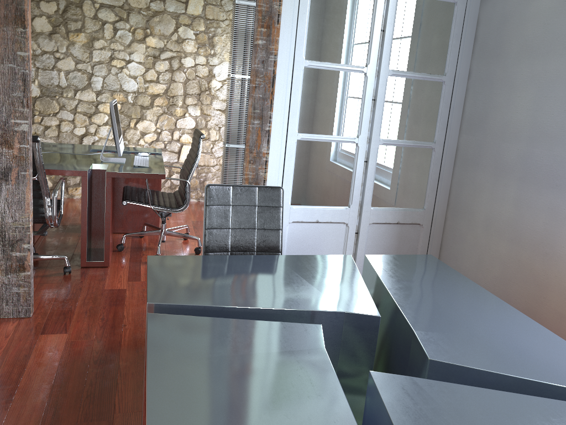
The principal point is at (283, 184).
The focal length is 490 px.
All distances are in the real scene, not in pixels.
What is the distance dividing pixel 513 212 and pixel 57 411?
8.17 feet

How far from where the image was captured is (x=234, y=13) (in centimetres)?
274

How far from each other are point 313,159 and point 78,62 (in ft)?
11.3

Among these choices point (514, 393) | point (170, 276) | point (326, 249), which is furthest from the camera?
point (326, 249)

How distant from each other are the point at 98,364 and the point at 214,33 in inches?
159

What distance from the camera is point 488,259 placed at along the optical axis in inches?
115

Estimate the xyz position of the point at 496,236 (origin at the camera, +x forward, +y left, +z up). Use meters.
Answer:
(2.87, -1.25, -0.30)

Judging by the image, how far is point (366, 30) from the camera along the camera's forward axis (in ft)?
9.64

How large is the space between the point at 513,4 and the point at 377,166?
1208 millimetres

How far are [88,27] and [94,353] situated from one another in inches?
150

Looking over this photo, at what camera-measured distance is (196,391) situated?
1.27 metres

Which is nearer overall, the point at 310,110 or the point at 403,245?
the point at 310,110

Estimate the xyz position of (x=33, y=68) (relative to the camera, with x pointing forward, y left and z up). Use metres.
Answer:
(5.14, 2.62, 1.22)

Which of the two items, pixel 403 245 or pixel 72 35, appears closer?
pixel 403 245

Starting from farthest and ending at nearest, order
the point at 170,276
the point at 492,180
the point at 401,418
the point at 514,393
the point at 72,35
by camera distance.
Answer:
1. the point at 72,35
2. the point at 492,180
3. the point at 170,276
4. the point at 514,393
5. the point at 401,418

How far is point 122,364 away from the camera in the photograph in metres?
2.48

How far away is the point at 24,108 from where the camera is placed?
261 centimetres

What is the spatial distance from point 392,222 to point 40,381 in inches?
86.6

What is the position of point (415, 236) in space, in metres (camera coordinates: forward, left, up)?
(3.35, -0.91, -0.35)

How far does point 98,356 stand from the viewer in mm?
2535

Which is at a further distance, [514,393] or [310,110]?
[310,110]

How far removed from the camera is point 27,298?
2828 millimetres

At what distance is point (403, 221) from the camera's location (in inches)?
129
